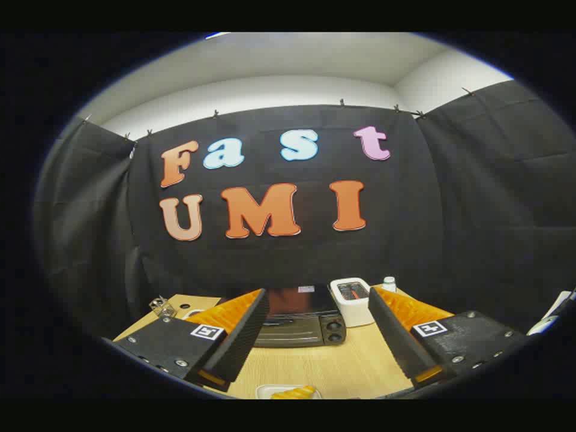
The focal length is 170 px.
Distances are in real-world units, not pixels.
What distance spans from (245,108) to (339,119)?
0.549m

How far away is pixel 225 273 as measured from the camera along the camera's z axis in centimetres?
81.9

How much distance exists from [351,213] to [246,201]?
1.643ft

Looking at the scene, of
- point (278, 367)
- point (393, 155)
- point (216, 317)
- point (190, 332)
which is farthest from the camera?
point (393, 155)

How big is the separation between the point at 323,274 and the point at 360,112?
938mm

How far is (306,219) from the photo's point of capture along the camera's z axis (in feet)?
2.569

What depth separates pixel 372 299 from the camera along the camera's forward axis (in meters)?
0.113

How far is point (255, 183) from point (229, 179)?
14.9 cm

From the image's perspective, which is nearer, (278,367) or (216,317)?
(216,317)

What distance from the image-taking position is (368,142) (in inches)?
29.40

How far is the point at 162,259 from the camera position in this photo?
0.845 meters

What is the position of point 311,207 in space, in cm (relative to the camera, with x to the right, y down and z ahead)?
(10.7, -3.9, 78.1)

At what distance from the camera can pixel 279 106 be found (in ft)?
2.582

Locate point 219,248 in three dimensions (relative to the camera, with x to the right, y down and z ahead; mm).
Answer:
(-355, 164, 827)

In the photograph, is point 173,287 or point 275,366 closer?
point 275,366

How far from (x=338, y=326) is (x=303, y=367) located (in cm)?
14.2

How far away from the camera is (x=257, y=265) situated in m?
0.804

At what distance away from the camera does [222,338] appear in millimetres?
64

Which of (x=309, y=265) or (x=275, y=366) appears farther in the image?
(x=309, y=265)

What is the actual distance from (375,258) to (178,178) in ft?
3.968

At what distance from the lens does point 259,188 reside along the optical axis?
806 millimetres

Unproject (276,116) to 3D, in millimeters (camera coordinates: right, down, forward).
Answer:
(-54, -566, 794)

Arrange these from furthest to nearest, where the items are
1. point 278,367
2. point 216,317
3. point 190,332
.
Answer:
point 278,367 > point 216,317 > point 190,332
